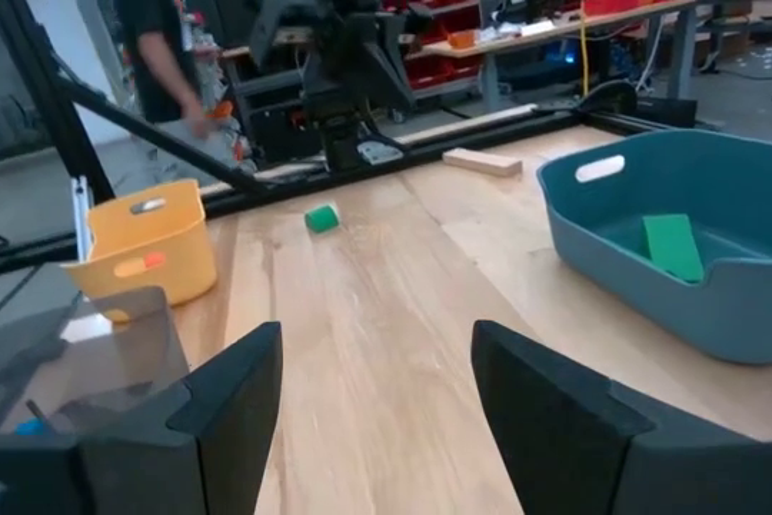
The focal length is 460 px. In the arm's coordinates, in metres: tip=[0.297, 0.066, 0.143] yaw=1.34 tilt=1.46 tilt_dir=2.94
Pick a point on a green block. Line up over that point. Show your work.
Green block: at (669, 235)
Where the gripper would land: below the image
Gap right in the image ≈ 0.222 m
Gap up in the image ≈ 0.233 m
Image right, in the arm's axes = (cos(yaw), sin(yaw)) = (cos(1.34), sin(1.34)) = (0.229, 0.973)
Image up, in the arm's axes = (-sin(yaw), cos(yaw)) = (-0.973, 0.229)
Move = gap right × image right + gap up × image up = 0.222 × (0.229, 0.973) + 0.233 × (-0.973, 0.229) = (-0.176, 0.269) m
New position = tip + move = (0.297, 0.066) + (-0.176, 0.269) = (0.121, 0.335) m
Length of the move = √((-0.176)² + 0.269²) = 0.321 m
Lined up to begin with (within 0.02 m)? 0.321 ≥ 0.02, so no
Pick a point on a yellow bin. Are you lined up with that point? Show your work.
Yellow bin: at (152, 251)
Where the gripper would land: below the image
Gap right in the image ≈ -0.203 m
Gap up in the image ≈ 0.296 m
Image right, in the arm's axes = (cos(yaw), sin(yaw)) = (cos(1.34), sin(1.34)) = (0.229, 0.973)
Image up, in the arm's axes = (-sin(yaw), cos(yaw)) = (-0.973, 0.229)
Move = gap right × image right + gap up × image up = -0.203 × (0.229, 0.973) + 0.296 × (-0.973, 0.229) = (-0.334, -0.130) m
New position = tip + move = (0.297, 0.066) + (-0.334, -0.130) = (-0.037, -0.064) m
Length of the move = √((-0.334)² + (-0.130)²) = 0.358 m
Lined up (within 0.02 m)? 0.358 ≥ 0.02, so no
